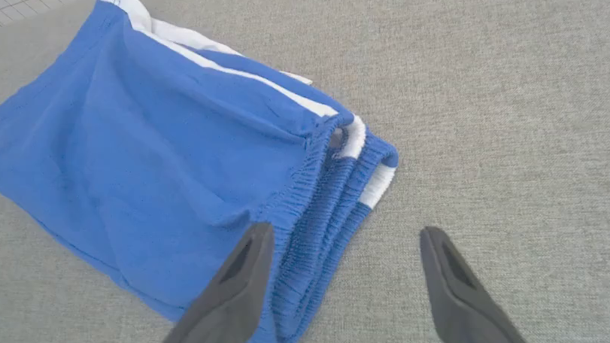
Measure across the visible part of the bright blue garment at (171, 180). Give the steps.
True span ≈ 14.4 cm
Edge pixels: (112, 278), (246, 58)
Span in pixels = √((246 − 112)² + (278 − 58)²) = 258 px
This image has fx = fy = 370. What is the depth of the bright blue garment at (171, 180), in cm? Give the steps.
Distance from the camera = focal length × true span ÷ span in pixels = 370 × 14.4 ÷ 258 = 20.7 cm
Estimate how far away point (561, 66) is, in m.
0.186
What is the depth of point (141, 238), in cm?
18.7
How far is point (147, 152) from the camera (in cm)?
20.5
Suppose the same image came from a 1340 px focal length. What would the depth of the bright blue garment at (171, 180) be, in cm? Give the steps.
Distance from the camera = focal length × true span ÷ span in pixels = 1340 × 14.4 ÷ 258 = 74.8 cm
